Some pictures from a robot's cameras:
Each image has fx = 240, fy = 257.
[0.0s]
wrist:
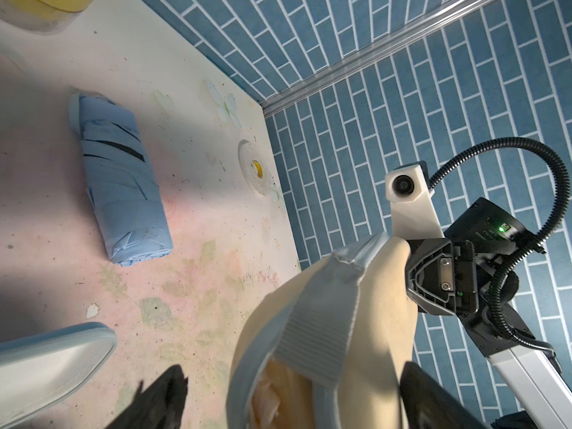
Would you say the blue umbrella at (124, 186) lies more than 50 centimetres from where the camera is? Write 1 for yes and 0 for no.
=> 0
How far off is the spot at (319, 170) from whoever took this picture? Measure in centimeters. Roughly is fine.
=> 75 centimetres.
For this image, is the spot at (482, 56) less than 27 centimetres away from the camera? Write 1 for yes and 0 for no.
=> 0
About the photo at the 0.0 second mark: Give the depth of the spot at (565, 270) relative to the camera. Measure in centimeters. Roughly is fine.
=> 53 centimetres.
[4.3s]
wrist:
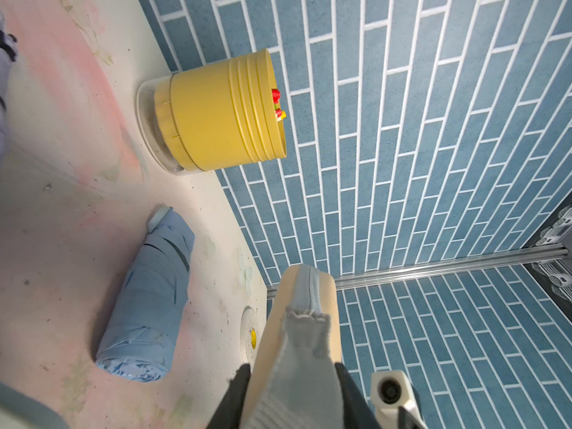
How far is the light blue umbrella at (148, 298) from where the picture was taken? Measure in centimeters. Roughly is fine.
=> 20 centimetres.
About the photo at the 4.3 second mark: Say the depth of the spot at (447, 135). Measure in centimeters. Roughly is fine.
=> 49 centimetres.
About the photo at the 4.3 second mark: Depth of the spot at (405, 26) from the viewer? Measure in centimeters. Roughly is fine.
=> 38 centimetres.
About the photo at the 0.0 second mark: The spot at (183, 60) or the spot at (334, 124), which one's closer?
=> The spot at (183, 60).
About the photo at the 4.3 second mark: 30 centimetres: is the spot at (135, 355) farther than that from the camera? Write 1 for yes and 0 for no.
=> 0
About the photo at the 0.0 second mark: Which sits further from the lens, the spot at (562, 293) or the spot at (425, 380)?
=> The spot at (562, 293).
